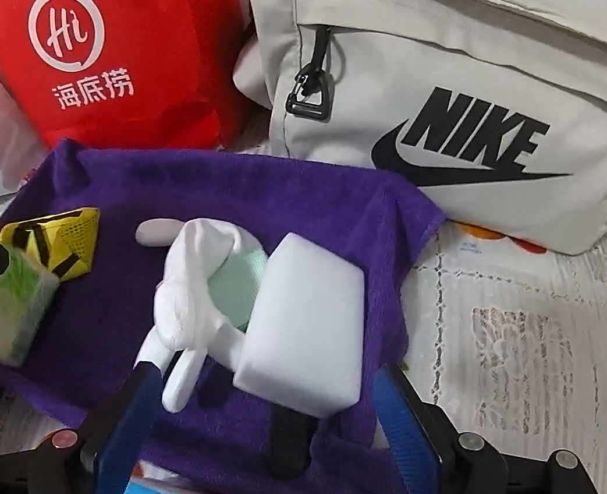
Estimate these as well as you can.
The nearer to the camera, of the red paper bag located at (121, 30) and the green tissue pack located at (14, 303), is the green tissue pack.
The nearer to the camera, of the white plush rabbit located at (196, 286) and the purple towel located at (203, 187), is the white plush rabbit.
The nearer to the camera, of the white sponge block located at (308, 326) and pixel (154, 141), is the white sponge block located at (308, 326).
The nearer to the camera, of pixel (131, 419) and the grey Nike bag located at (453, 100), is pixel (131, 419).
The nearer to the camera, of pixel (320, 343) and pixel (571, 207), is pixel (320, 343).
